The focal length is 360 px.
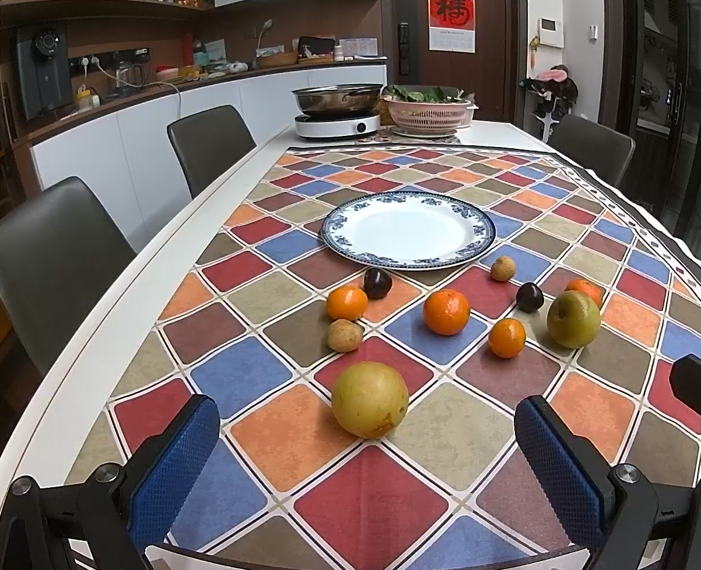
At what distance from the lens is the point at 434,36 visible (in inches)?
78.86

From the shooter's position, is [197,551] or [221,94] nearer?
[197,551]

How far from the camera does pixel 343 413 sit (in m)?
0.203

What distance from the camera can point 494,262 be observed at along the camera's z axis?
1.146 feet

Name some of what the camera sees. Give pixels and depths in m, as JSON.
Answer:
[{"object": "steel pan", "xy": [339, 97], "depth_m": 0.859}, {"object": "yellow pear", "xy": [370, 399], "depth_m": 0.199}, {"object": "cooker", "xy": [337, 126], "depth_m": 0.887}, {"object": "pink basket", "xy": [429, 115], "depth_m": 0.847}, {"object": "tablecloth", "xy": [371, 489], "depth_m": 0.189}, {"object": "green pear", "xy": [573, 318], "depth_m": 0.245}]

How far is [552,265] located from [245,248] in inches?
14.92

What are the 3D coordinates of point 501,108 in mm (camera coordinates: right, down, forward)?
(1088, -1310, 2238)

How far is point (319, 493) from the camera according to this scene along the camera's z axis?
0.618ft

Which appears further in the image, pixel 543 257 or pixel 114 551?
pixel 543 257

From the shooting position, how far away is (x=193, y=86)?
4.475ft

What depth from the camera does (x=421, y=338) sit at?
0.294 metres

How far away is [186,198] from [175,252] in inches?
43.30

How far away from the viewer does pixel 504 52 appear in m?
1.998

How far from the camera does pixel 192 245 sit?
1.537 ft

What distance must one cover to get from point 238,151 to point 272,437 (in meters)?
1.036

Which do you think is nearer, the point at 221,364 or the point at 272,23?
the point at 221,364

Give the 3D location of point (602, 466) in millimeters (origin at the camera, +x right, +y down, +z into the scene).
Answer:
(59, 43, 61)

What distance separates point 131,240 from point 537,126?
7.799 ft
